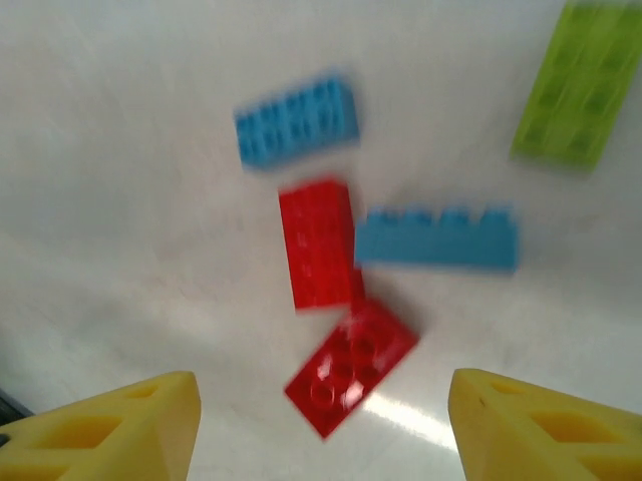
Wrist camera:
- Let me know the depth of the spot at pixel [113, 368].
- About 29.3 cm.
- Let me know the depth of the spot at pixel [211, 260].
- About 25.0 cm.
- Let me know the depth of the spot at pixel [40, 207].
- About 34.3 cm.
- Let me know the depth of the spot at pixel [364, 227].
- About 17.1 cm.
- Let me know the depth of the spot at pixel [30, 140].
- About 35.4 cm.
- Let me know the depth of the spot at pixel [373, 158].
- About 20.1 cm.
